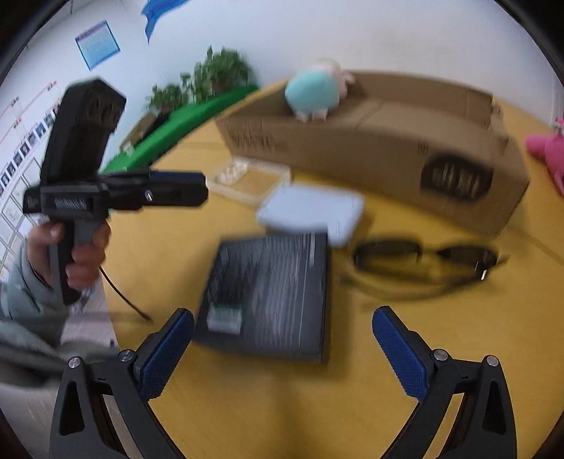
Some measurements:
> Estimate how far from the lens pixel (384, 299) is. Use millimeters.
Its depth is about 155 millimeters.
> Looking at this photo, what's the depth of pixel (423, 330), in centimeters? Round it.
Maybe 13 centimeters.
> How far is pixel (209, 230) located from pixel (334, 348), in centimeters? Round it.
About 21 centimeters apart.
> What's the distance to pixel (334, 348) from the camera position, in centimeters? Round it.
15 centimeters, roughly.
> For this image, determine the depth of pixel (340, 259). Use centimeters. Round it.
The camera is 19 centimeters from pixel (340, 259).
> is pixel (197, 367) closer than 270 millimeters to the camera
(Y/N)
Y.
